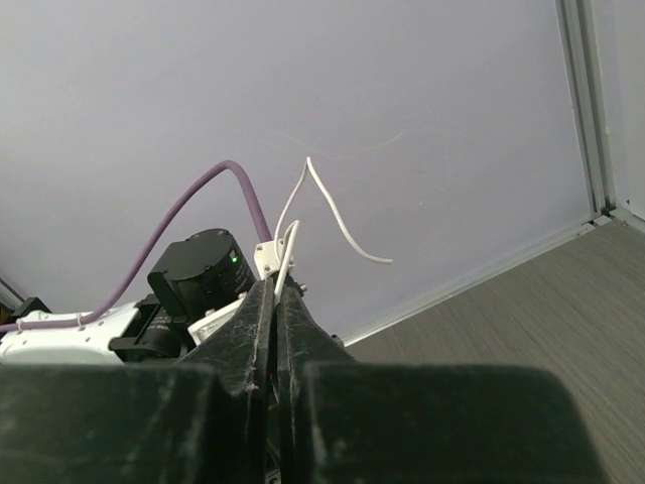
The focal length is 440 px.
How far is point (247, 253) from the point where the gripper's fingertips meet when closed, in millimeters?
643

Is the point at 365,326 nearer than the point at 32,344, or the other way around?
the point at 32,344

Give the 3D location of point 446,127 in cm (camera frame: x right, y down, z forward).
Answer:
(20.1, -18.7, 73.1)

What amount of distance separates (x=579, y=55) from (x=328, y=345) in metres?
0.776

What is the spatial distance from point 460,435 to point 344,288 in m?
0.832

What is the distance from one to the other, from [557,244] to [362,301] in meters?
0.364

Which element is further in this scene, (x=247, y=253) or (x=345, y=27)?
(x=247, y=253)

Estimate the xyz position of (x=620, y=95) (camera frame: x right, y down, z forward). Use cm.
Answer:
(44.0, -21.8, 68.3)

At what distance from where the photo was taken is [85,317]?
0.400m

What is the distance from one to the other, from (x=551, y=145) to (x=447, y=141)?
18.9cm

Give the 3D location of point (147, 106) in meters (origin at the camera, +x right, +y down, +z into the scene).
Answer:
(-0.261, -0.202, 0.627)

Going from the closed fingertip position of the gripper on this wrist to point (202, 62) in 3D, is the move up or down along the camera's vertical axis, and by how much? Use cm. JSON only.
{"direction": "up", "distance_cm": 27.6}

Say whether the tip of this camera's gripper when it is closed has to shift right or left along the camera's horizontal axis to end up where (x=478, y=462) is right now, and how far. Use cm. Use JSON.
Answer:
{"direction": "right", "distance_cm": 2.7}

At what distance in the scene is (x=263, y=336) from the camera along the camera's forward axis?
3.79 inches

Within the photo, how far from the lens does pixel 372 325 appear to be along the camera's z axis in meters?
0.870

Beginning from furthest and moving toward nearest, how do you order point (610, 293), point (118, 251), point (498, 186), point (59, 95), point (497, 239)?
point (497, 239) > point (498, 186) > point (118, 251) > point (610, 293) > point (59, 95)

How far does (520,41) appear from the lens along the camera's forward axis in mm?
684

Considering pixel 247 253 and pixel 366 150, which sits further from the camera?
pixel 247 253

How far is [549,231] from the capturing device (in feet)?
2.877

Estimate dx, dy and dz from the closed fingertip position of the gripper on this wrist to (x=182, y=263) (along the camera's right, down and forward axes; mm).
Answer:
(-80, -2, 144)

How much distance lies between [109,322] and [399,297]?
0.621 m

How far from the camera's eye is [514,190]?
2.677 ft

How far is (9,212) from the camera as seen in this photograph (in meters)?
0.664

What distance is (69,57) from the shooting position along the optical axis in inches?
22.68

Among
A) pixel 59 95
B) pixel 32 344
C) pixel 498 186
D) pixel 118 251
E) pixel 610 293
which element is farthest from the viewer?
pixel 498 186

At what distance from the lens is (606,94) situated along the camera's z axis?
2.331ft

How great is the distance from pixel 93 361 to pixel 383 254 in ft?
1.869
